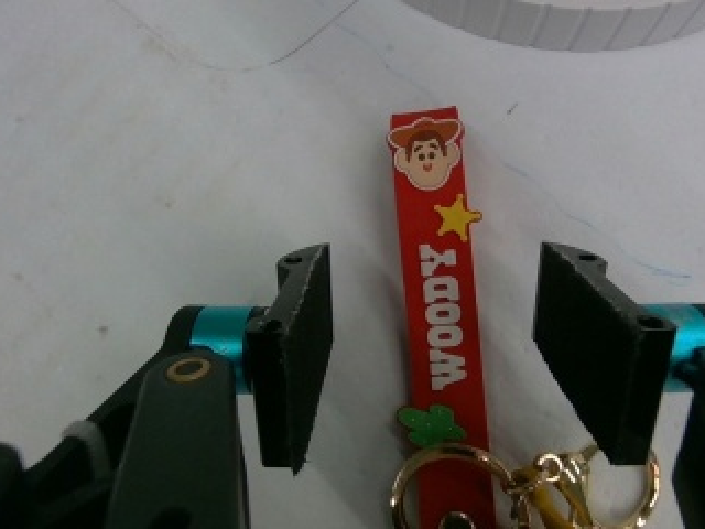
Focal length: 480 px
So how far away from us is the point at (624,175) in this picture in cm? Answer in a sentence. Seen from the camera, the point at (624,175) lies at a depth of 12.0 cm.
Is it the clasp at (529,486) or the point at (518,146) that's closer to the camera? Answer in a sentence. The nearer to the camera, of the clasp at (529,486) and the point at (518,146), is the clasp at (529,486).
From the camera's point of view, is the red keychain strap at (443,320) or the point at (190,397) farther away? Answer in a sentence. In this photo, of the point at (190,397) and the red keychain strap at (443,320), the more distant one is the red keychain strap at (443,320).
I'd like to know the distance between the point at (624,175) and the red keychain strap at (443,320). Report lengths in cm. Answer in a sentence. distance from the point at (624,175) to the red keychain strap at (443,320) is roughly 6.3 cm
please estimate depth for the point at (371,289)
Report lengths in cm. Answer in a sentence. From where the picture was taken, the point at (371,289) is about 11.9 cm away.
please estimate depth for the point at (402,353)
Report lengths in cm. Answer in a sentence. The camera is separated from the point at (402,353) by 11.5 cm.
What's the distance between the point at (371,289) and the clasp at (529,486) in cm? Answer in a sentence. The real-world distance between the point at (371,289) and the clasp at (529,486) is approximately 5.5 cm.
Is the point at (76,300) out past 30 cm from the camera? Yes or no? No
